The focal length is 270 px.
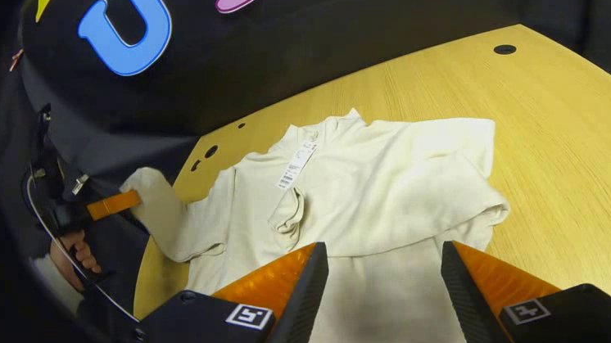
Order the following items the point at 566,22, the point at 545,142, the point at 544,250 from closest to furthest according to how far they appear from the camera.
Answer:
the point at 544,250 < the point at 545,142 < the point at 566,22

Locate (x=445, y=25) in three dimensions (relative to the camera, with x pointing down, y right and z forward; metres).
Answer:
(-0.418, 0.336, 0.497)

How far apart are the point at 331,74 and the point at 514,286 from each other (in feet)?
2.29

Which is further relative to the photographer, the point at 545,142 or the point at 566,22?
the point at 566,22

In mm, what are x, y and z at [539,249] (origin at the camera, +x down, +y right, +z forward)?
(107, 230, 182)

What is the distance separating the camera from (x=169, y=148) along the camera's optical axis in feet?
2.96

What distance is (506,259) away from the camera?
0.20 metres

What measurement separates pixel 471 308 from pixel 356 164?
1.149ft

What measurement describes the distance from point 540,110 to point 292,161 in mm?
458

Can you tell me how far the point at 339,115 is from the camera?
22.10 inches

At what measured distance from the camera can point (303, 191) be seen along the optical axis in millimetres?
442

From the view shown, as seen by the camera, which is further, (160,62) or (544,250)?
(160,62)

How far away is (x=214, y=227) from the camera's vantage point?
0.47m

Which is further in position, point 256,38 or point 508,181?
point 256,38

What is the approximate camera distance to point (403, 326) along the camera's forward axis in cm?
21.3

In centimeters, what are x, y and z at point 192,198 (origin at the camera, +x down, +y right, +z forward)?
(8.9, -30.7, 65.7)

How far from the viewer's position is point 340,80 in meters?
0.68

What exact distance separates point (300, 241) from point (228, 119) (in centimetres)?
60.6

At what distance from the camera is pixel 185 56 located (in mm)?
578

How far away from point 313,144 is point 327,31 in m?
0.31

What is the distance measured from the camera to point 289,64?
0.64 metres

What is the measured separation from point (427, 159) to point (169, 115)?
30.65 inches

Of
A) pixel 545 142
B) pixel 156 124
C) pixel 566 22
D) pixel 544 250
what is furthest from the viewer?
pixel 156 124
